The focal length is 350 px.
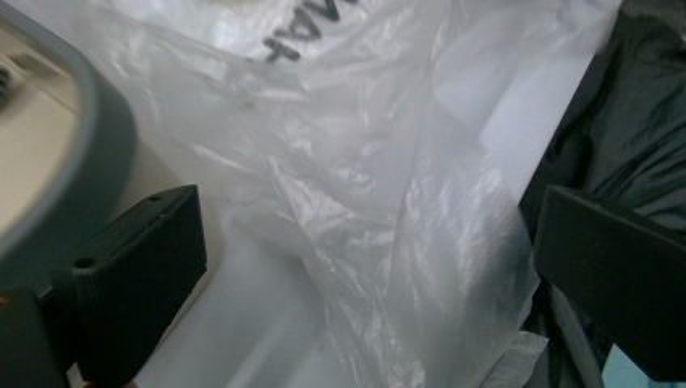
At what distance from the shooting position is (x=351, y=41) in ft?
0.647

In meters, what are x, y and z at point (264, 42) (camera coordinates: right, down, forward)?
(-0.046, -0.088, 0.204)

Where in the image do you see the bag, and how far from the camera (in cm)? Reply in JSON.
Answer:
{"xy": [381, 201], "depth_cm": 15.7}

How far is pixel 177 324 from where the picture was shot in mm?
145

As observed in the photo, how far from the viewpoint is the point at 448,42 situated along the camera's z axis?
190 millimetres

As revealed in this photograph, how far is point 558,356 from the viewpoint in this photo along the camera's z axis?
19.3cm

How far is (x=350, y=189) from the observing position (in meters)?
0.161

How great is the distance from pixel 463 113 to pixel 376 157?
48 millimetres

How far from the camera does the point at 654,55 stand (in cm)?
23.9

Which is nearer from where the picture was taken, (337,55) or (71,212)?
(71,212)

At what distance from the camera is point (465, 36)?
0.625ft

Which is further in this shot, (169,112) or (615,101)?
(615,101)

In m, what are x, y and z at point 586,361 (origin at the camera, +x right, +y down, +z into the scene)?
(0.132, 0.091, 0.189)

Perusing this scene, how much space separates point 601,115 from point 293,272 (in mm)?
234

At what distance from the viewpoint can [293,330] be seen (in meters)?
0.140

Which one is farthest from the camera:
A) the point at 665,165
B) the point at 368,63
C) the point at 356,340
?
the point at 665,165

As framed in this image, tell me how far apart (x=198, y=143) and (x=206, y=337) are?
0.095m

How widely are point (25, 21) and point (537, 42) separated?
211mm
